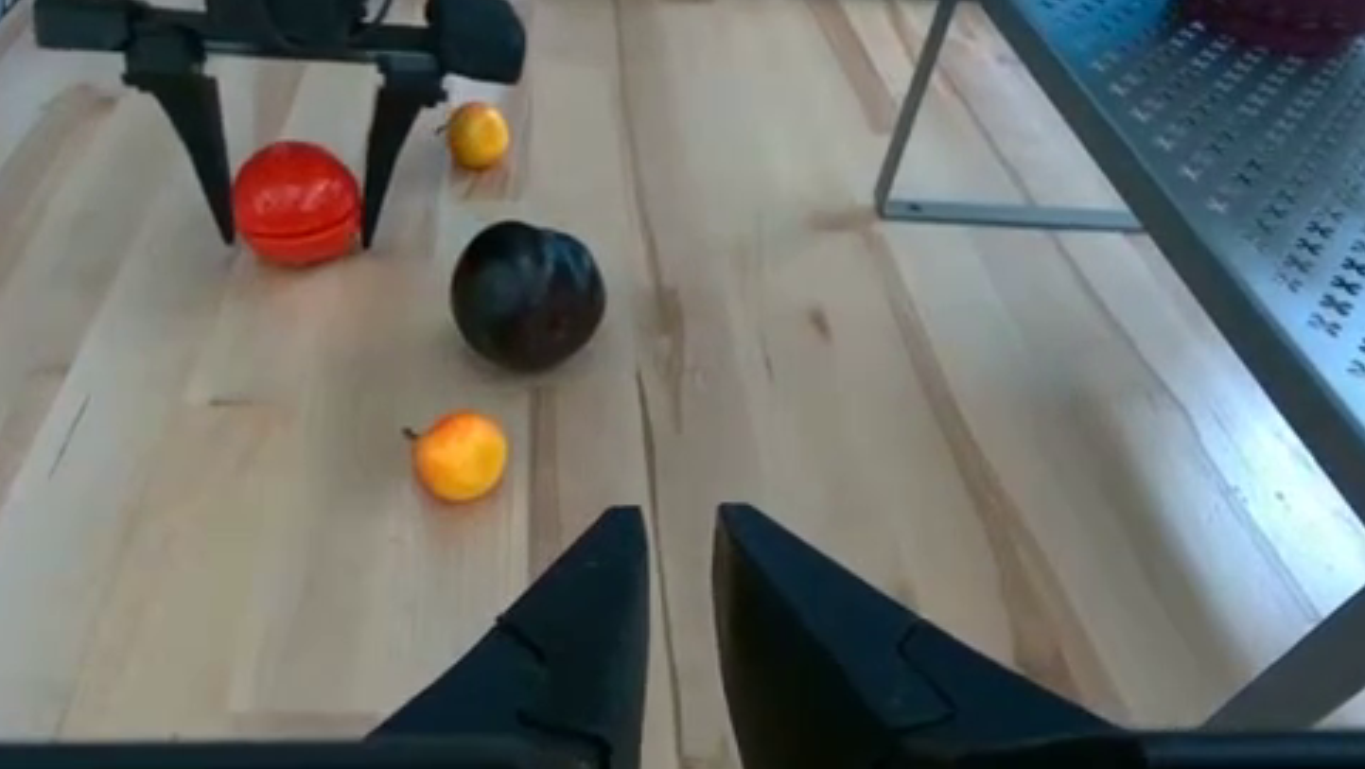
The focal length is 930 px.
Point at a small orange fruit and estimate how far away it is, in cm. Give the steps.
Position in the image: (461, 449)
Opposite edges: (419, 474), (503, 440)
Apparent size = √((503 − 419)² + (474 − 440)²) = 91 px
True size ≈ 3.1 cm
Depth = focal length × true size ÷ apparent size = 930 × 3.1 ÷ 91 = 31.7 cm
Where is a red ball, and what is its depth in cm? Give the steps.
Position in the image: (296, 200)
Opposite edges: (234, 204), (358, 204)
Apparent size = 358 − 234 = 124 px
True size ≈ 5.1 cm
Depth = focal length × true size ÷ apparent size = 930 × 5.1 ÷ 124 = 38.2 cm
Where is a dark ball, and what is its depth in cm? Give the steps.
Position in the image: (523, 276)
Opposite edges: (452, 296), (603, 296)
Apparent size = 603 − 452 = 151 px
True size ≈ 5.7 cm
Depth = focal length × true size ÷ apparent size = 930 × 5.7 ÷ 151 = 35.1 cm
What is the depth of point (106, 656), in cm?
27.8
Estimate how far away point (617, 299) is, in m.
0.416
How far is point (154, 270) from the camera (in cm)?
40.5
